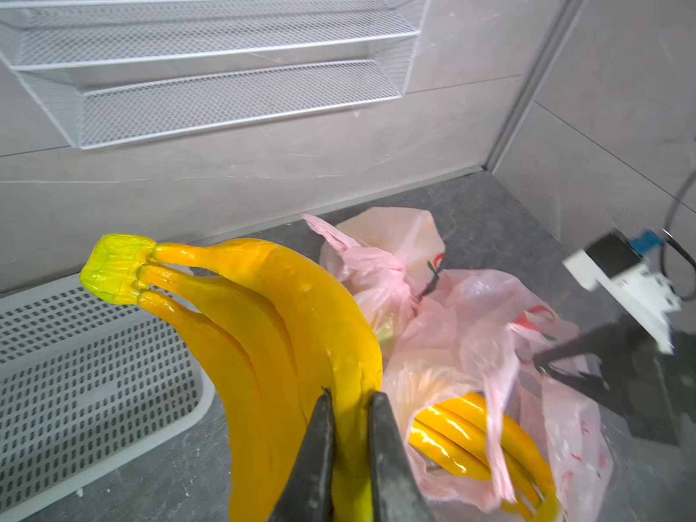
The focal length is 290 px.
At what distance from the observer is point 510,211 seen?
2.400ft

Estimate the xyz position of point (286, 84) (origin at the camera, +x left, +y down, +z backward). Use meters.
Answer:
(0.092, -0.248, -0.427)

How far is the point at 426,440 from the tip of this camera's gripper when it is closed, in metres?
0.236

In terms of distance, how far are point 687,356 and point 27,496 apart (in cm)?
70.1

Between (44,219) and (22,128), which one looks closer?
(22,128)

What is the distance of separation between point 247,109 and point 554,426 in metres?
0.482

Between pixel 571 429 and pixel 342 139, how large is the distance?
54.7 cm

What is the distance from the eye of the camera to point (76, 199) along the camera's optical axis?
0.483 metres

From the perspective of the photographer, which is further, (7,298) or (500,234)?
(500,234)

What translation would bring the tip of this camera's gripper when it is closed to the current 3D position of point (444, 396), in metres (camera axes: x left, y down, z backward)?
(-0.091, 0.075, -0.187)

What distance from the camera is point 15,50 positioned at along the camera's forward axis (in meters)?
0.265

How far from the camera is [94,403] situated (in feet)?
1.435

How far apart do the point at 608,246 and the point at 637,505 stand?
1.388ft

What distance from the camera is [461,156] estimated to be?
781 millimetres

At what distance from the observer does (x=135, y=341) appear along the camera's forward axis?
49.0 cm

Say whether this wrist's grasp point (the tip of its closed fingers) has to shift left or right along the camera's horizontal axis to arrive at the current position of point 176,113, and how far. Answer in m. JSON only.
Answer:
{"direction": "left", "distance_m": 0.222}

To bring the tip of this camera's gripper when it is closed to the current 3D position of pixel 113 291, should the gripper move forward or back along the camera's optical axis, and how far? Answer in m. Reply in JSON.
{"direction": "forward", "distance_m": 0.063}

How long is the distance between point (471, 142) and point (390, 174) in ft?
0.794

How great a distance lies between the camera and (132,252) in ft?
0.558

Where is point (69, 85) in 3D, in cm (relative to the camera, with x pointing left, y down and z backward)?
(33.9, -20.1, -35.2)

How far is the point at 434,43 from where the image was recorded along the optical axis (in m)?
0.523

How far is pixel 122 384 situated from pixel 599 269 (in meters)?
0.618

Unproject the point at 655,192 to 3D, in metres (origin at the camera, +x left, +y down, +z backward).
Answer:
(-0.593, -0.124, -0.546)

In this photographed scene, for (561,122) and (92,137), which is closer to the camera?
(92,137)

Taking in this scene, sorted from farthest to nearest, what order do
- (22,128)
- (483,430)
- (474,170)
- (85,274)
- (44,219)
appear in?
(474,170)
(44,219)
(22,128)
(483,430)
(85,274)

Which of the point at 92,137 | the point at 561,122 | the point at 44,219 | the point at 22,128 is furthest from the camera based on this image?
the point at 561,122

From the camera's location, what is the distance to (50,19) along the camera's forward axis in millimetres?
299
